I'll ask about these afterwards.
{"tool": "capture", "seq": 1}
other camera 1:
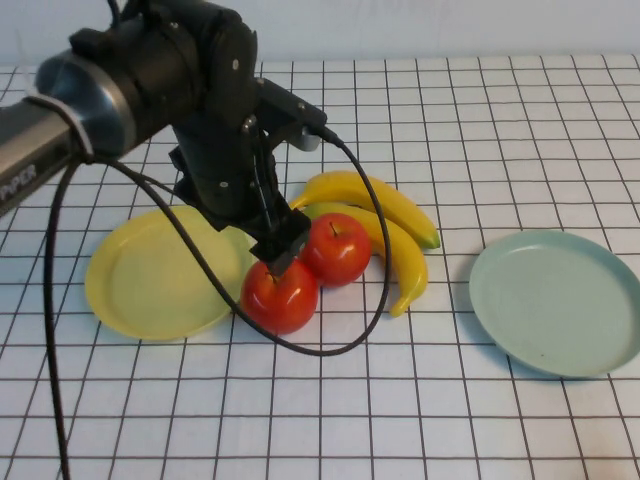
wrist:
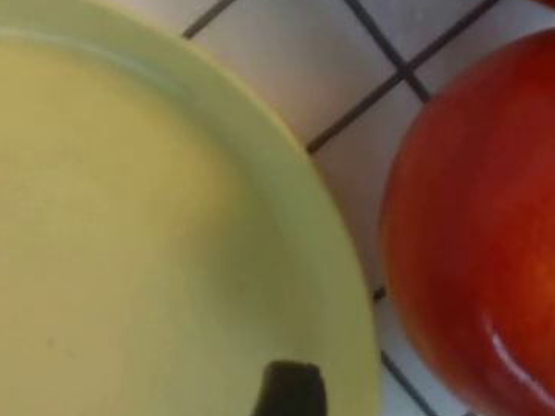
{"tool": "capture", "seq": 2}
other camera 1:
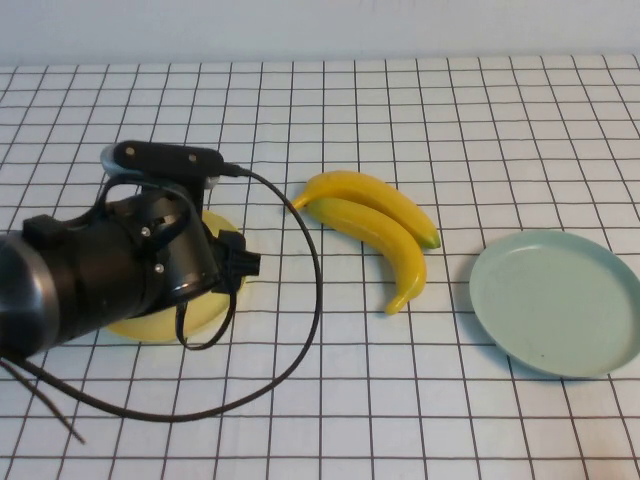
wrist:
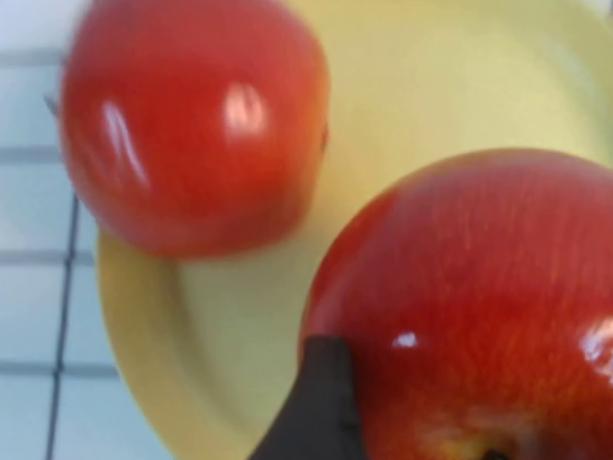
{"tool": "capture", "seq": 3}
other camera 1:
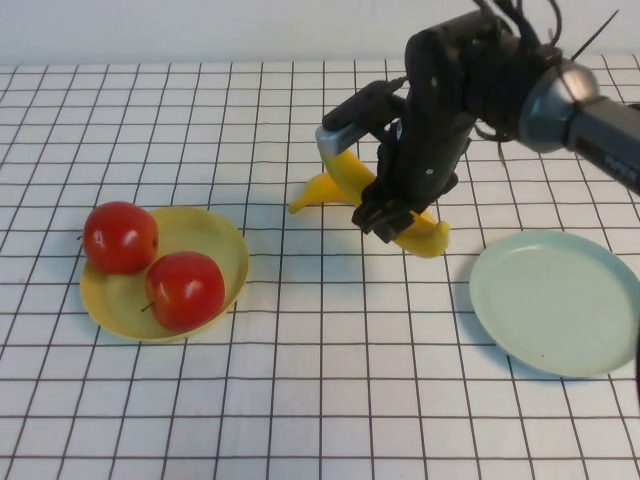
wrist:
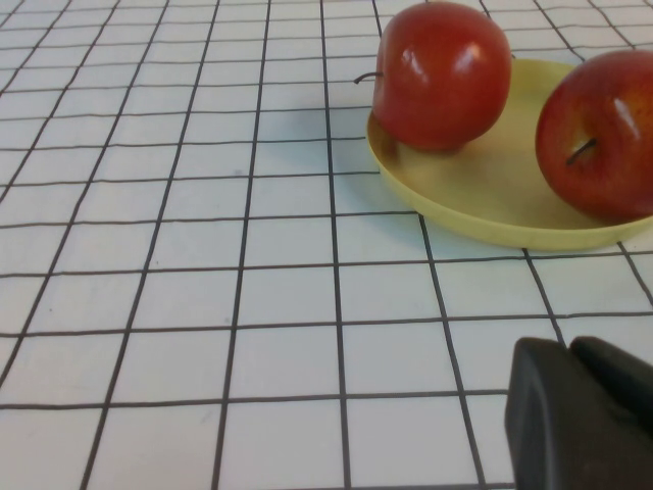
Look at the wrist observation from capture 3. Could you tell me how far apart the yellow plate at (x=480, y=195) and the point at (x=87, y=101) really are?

0.28 m

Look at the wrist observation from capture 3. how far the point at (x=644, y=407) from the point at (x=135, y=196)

0.32 m

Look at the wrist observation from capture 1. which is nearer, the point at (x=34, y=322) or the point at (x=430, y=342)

the point at (x=430, y=342)

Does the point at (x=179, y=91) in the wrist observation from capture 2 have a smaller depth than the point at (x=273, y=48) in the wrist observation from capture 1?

yes

